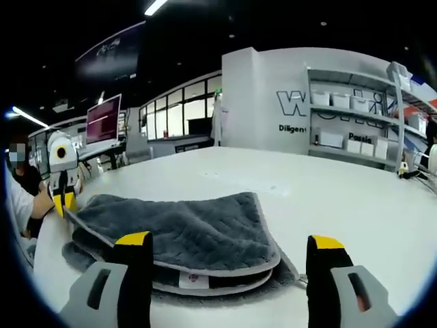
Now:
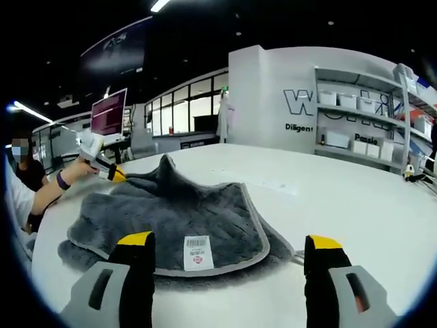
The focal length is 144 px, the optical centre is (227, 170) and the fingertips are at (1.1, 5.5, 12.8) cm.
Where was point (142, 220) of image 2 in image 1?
[142, 224]
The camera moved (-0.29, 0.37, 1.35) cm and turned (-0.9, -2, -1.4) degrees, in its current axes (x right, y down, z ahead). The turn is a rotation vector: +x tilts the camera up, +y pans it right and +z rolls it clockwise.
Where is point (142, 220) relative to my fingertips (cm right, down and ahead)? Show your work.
Match in image 1: (142, 224)
Lens distortion: too large to triangulate
Estimated depth ~ 18.1 cm
Right of the camera ~ -12.9 cm
Down from the camera ~ 7.6 cm
From the fingertips = (right, down, depth) - fingertips = (-12.9, 7.6, 18.1) - (1.1, 5.5, 12.8) = (-14.0, 2.1, 5.3) cm
Between the fingers? no
